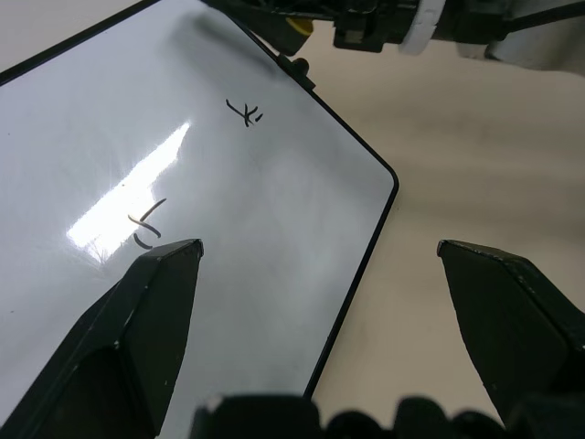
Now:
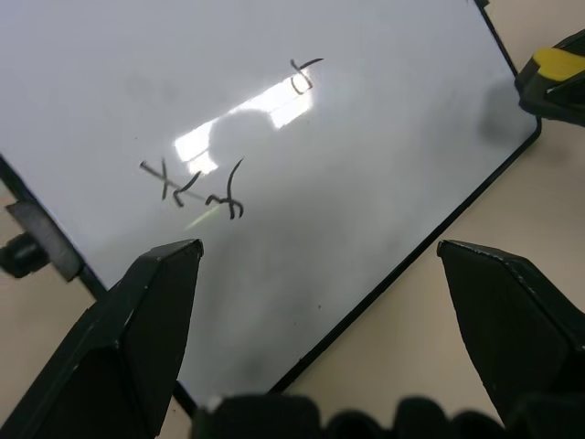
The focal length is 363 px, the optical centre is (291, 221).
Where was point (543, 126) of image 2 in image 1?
[398, 178]
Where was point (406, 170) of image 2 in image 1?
[288, 279]
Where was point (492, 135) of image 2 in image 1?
[359, 205]
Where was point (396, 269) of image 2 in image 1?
[310, 386]
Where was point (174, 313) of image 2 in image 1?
on the gripper
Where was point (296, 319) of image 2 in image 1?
out of view
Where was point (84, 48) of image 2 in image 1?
out of view
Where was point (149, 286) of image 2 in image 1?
on the gripper
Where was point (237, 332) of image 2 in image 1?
out of view
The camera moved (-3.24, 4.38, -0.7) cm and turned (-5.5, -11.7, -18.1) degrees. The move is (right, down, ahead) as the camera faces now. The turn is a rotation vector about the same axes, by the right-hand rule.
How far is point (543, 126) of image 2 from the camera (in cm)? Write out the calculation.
Same point in image 1: (398, 178)
Lens distortion: small
Corrected for the turn = (398, 178) rotated by (5.5, 11.7, 18.1) degrees = (501, 189)
Shift in y = 189 - 126 = 63 px
Pixels from centre = 189 - 221 = -32 px
Depth = (focal length * move down - pixels from centre * move ahead) / shift = (363 * 4.38 - (-32) * (-0.7)) / 63 = (1589.94 - 22.4) / 63 = 1567.54 / 63 = 24.9 cm
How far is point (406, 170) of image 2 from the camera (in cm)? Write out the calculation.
Same point in image 1: (288, 279)
Lens distortion: small
Corrected for the turn = (288, 279) rotated by (5.5, 11.7, 18.1) degrees = (349, 253)
Shift in y = 253 - 170 = 83 px
Pixels from centre = 253 - 221 = 32 px
Depth = (focal length * move down - pixels from centre * move ahead) / shift = (363 * 4.38 - 32 * (-0.7)) / 83 = (1589.94 - (-22.4)) / 83 = 1612.34 / 83 = 19.4 cm
